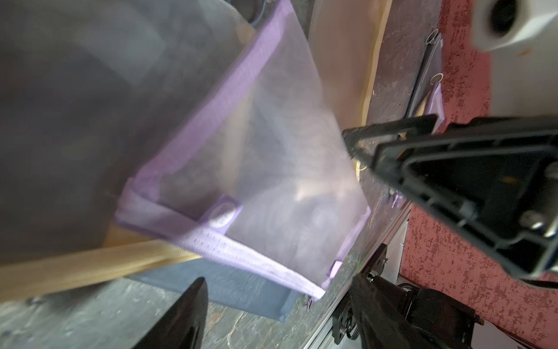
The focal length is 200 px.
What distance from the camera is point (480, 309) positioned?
0.54 m

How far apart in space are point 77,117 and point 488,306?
0.84 meters

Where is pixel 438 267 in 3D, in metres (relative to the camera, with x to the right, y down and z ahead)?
(0.461, 0.252, 0.583)

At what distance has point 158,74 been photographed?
8.8 centimetres

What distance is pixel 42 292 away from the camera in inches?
2.78

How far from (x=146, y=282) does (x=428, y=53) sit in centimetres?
50.2

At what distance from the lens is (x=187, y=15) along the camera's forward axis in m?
0.09

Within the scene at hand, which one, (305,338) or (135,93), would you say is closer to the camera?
(135,93)

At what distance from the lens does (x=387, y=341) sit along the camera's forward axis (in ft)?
0.22

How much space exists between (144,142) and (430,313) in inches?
15.40

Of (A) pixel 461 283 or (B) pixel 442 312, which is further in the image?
(A) pixel 461 283

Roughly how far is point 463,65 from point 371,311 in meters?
0.57

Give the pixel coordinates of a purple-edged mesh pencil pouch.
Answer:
[275,154]

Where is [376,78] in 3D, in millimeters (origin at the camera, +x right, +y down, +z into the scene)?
(120, -111, 246)

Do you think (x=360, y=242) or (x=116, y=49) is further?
(x=360, y=242)

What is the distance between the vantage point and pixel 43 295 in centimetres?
7.9

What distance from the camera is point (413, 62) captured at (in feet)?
1.10

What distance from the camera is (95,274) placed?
7.9 centimetres
